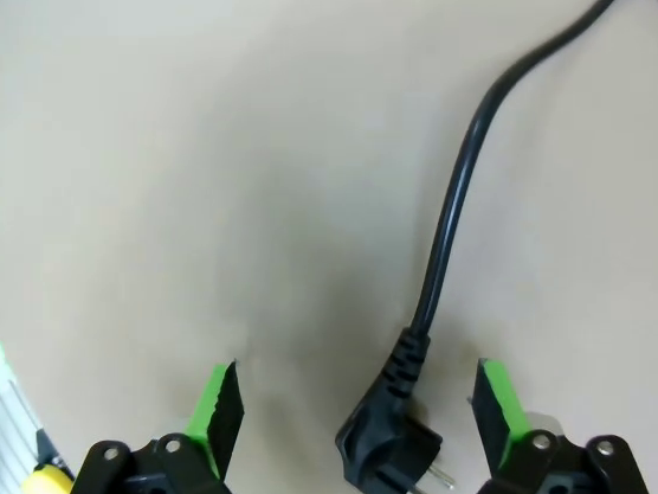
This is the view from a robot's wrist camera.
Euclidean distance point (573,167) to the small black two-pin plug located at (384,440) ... 13 cm.
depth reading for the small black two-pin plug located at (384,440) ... 14 cm.
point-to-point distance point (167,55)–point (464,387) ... 19 cm.
